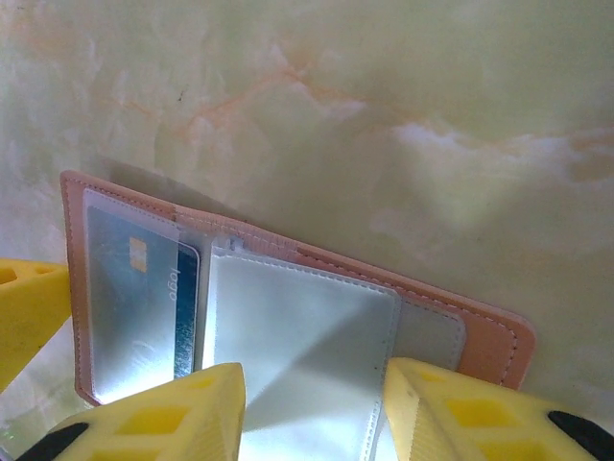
Operator: Answer this for the image: the spot at pixel 71,160 closer to the camera than the spot at pixel 522,202?
Robot: nope
Operator: Judge whether the spot at pixel 513,24 lies more than 3 cm away from the camera.
Robot: yep
Operator: What's the depth to the spot at pixel 307,92?
Robot: about 9.4 cm
Operator: The spot at pixel 390,49 and the spot at pixel 137,309: which is further from the camera?
Robot: the spot at pixel 137,309
Operator: How far away from the viewer does the spot at pixel 332,227 sit?
Robot: about 9.8 cm
Operator: The spot at pixel 307,92 is how far from the spot at pixel 522,202?
Robot: about 5.6 cm
